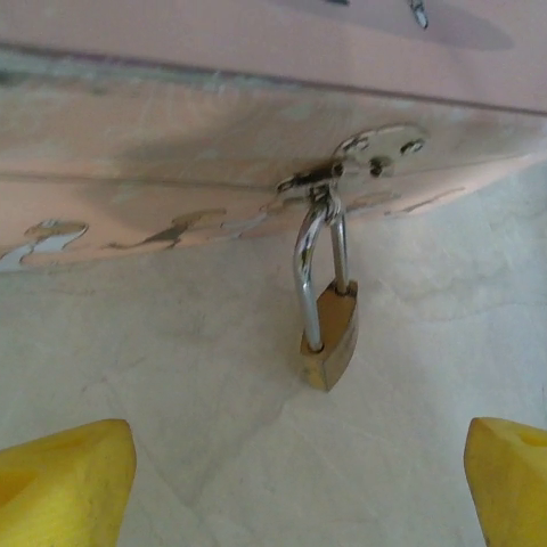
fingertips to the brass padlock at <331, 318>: 52 mm.
